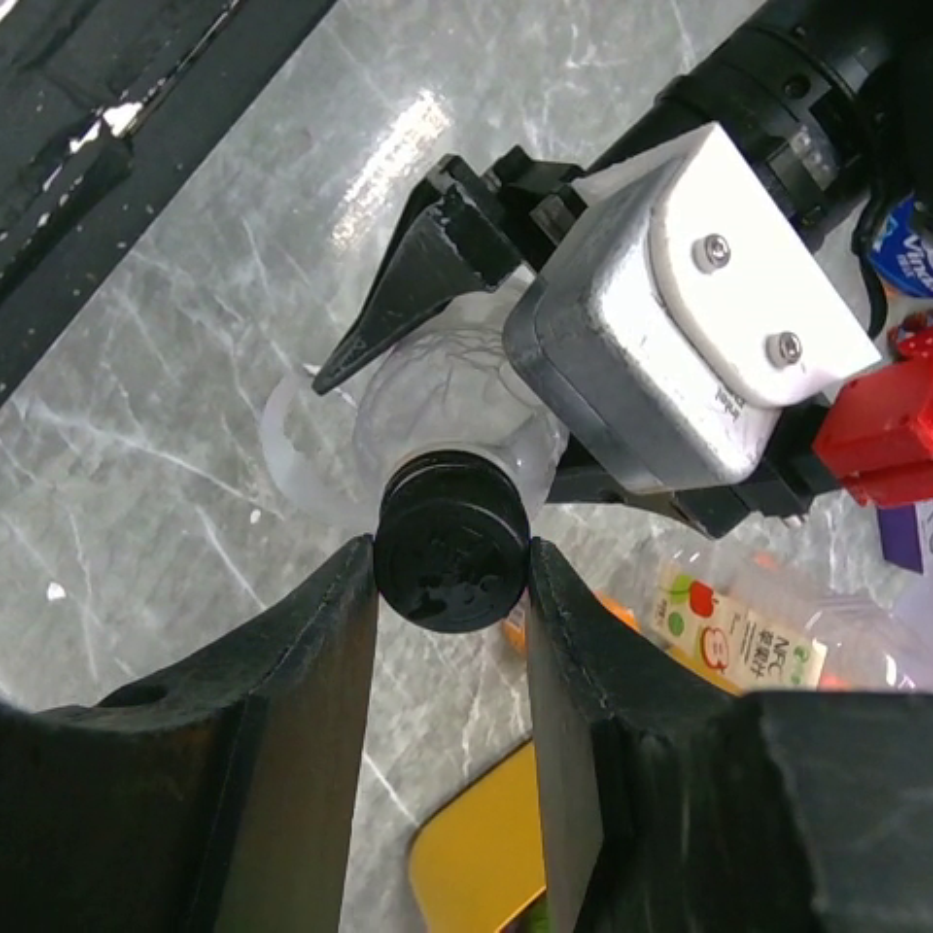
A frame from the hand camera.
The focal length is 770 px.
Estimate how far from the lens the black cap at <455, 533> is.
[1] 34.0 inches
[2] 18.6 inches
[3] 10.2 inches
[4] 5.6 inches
4
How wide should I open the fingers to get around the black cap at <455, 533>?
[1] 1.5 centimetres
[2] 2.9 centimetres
2
